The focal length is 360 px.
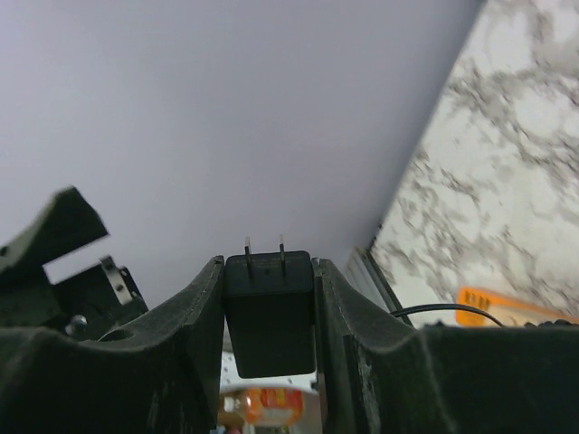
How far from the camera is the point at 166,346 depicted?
63 mm

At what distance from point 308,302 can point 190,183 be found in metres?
0.576

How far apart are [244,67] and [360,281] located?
0.480 metres

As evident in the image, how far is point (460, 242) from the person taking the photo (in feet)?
1.656

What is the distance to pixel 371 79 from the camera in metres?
0.621

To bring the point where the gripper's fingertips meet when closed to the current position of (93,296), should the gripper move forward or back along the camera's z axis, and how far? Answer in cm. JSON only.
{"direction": "forward", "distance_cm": 12.2}

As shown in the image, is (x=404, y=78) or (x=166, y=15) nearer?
(x=166, y=15)

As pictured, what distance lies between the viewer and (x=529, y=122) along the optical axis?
1.401 ft

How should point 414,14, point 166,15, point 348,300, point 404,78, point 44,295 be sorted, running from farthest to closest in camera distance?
point 404,78 > point 414,14 > point 166,15 > point 44,295 > point 348,300

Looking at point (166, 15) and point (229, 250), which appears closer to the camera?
point (166, 15)

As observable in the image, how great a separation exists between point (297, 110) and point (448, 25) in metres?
0.292

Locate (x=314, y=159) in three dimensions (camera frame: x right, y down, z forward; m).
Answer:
(0.042, -0.115, 0.681)

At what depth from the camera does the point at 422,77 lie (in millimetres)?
632

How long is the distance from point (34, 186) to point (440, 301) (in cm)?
69.7

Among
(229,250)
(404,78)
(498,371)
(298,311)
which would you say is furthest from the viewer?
(229,250)

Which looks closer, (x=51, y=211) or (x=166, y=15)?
(x=51, y=211)

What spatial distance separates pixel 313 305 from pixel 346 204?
0.624m

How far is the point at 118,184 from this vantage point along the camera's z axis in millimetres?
639

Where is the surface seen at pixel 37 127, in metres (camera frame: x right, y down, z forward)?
(-0.409, -0.149, 0.562)

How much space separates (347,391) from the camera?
6.9cm

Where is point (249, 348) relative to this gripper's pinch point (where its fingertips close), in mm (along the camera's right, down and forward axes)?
(-11, 32, -8)

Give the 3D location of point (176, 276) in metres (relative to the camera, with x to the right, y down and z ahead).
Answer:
(-0.249, 0.122, 0.763)

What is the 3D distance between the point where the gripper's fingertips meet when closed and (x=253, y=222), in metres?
0.585

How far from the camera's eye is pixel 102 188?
2.090 ft

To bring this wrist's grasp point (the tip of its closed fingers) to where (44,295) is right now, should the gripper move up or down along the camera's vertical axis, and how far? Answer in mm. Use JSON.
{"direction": "down", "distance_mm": 37}

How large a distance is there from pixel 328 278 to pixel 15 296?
26.0 cm

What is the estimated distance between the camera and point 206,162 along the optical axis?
0.649m
